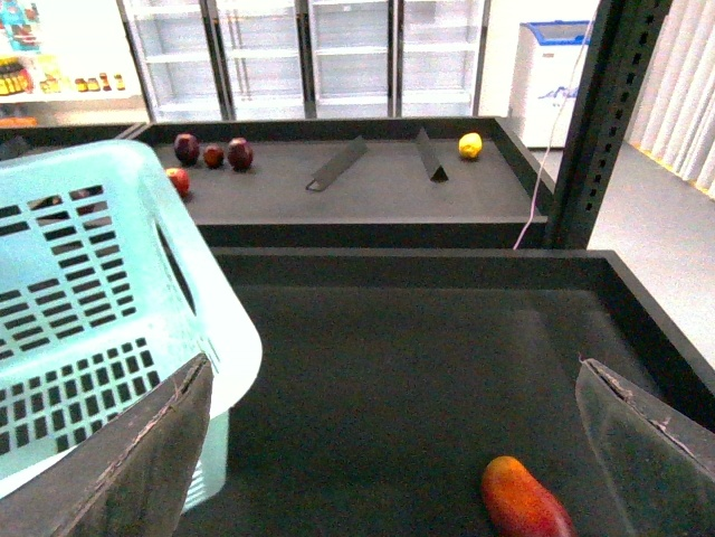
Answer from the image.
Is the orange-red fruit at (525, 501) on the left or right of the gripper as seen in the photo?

Right.

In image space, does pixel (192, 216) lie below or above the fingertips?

Above.

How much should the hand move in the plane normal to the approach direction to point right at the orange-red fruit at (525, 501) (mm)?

Right 156 millimetres, down 340 millimetres.

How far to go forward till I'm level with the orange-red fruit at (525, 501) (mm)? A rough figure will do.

187 millimetres.

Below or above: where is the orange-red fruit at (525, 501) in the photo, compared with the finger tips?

Below.

